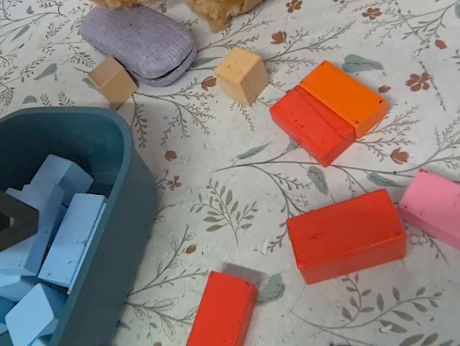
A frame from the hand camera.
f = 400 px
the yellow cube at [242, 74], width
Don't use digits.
four centimetres

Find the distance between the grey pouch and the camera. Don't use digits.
thirty-seven centimetres

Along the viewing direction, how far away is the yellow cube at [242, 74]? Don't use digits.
thirty-two centimetres

